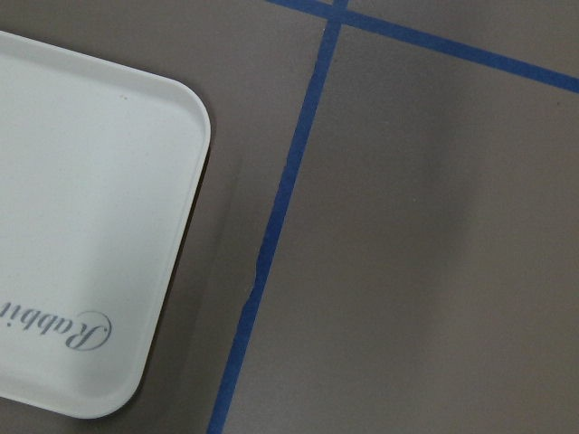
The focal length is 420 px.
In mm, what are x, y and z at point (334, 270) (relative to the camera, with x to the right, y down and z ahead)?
(30, 37, 282)

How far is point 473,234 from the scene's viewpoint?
28.4 cm

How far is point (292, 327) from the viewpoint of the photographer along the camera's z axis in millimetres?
280

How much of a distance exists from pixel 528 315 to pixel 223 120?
0.806 feet

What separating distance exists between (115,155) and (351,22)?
18.4 centimetres

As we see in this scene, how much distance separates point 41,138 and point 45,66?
4.9cm

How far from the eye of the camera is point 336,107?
0.28 meters

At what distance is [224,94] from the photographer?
0.28 m

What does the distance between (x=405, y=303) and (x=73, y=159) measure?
0.795 ft

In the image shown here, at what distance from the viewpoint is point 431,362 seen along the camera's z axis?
28.1 centimetres

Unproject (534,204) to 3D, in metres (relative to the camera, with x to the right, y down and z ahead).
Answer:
(0.167, -0.007, 0.285)

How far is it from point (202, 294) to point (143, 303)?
39 mm

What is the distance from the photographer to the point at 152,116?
0.28m

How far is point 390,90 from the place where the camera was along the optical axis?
0.28 metres

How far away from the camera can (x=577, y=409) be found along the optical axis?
28.2 cm

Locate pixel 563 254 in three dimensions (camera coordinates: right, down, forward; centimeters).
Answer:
(18.7, 2.7, 28.4)

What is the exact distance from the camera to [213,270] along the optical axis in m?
0.28

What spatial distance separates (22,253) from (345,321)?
21.9cm
